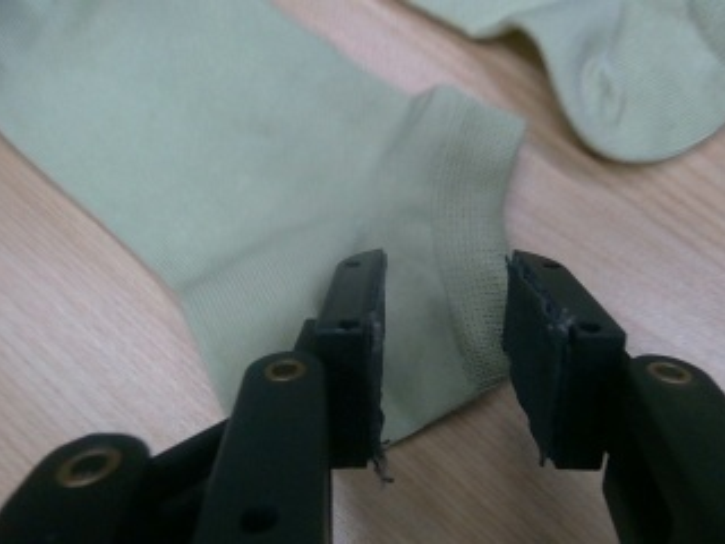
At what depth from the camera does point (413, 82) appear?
13.8cm

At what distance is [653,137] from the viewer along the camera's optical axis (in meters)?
0.13

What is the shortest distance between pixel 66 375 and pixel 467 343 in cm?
9.6

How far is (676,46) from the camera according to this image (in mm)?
135

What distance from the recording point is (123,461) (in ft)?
0.19

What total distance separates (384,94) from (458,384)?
8.2 centimetres

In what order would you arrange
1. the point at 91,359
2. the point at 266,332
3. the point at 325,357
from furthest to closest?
1. the point at 91,359
2. the point at 266,332
3. the point at 325,357

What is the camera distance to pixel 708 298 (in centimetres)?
11.5

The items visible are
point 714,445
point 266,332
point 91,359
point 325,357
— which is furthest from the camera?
point 91,359

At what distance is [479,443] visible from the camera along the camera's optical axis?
0.11 metres

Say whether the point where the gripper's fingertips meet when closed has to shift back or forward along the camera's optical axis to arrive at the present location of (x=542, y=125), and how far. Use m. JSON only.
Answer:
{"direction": "forward", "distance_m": 0.020}

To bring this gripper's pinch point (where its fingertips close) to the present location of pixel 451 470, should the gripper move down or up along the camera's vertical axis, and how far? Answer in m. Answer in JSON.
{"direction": "down", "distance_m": 0.038}

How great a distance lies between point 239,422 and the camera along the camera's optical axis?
6.2cm

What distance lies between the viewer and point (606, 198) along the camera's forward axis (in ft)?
0.41

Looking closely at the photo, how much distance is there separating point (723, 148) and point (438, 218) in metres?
0.09

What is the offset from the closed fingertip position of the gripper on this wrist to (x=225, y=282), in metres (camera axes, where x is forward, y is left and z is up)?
(0.003, 0.048, 0.004)

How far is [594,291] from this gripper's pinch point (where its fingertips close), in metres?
0.04

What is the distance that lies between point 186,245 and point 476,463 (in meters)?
0.09

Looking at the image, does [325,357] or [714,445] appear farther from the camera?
[325,357]

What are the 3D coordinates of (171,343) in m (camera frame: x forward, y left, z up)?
(0.123, 0.046, -0.017)

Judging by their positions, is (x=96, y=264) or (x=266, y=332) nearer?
(x=266, y=332)

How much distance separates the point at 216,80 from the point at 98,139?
3.5cm

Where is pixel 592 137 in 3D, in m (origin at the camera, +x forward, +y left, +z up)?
(0.127, -0.062, 0.036)

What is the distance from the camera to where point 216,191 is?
13.2cm

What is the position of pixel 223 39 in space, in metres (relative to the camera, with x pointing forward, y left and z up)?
(0.144, 0.040, 0.067)

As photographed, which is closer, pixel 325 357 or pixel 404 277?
pixel 325 357

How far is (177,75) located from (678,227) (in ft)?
0.46
